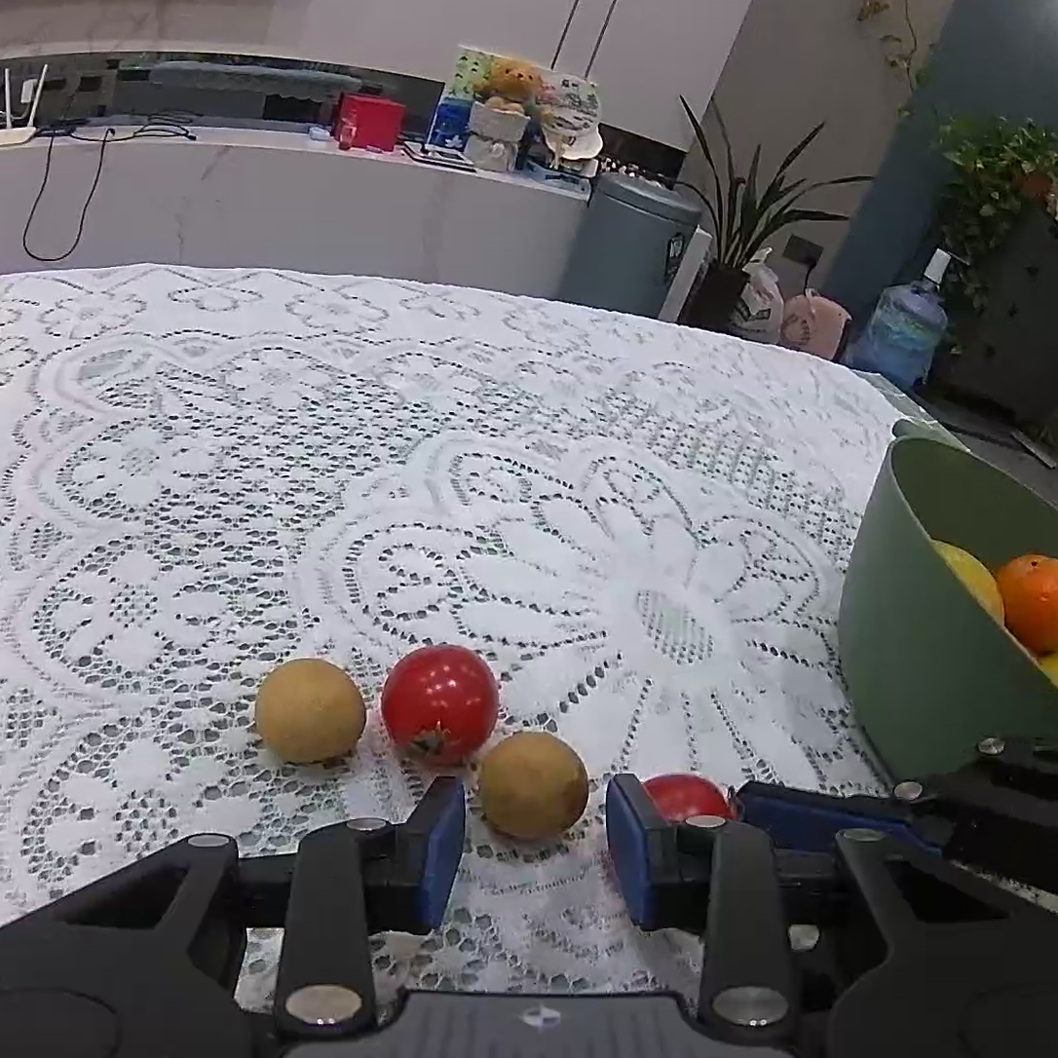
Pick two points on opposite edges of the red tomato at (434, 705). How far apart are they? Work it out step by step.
Real size ≈ 2.9 cm
Edge pixels: (381, 705), (497, 705)
Size in pixels = 497 - 381 = 116 px
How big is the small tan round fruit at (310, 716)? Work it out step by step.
Real size ≈ 2.5 cm
Edge pixels: (310, 659), (310, 763)
Size in pixels = 763 - 659 = 104 px
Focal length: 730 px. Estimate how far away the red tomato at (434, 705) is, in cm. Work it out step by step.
Distance from the camera = focal length × real size / size in pixels = 730 × 2.9 / 116 = 18.2 cm
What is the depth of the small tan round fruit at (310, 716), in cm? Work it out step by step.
Distance from the camera = focal length × real size / size in pixels = 730 × 2.5 / 104 = 17.5 cm
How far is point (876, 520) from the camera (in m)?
0.225
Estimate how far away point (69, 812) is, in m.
0.141
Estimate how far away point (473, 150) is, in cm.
149.8
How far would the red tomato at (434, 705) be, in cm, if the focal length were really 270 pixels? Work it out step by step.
Distance from the camera = focal length × real size / size in pixels = 270 × 2.9 / 116 = 6.8 cm
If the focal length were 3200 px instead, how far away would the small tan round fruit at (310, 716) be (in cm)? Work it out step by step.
Distance from the camera = focal length × real size / size in pixels = 3200 × 2.5 / 104 = 76.9 cm
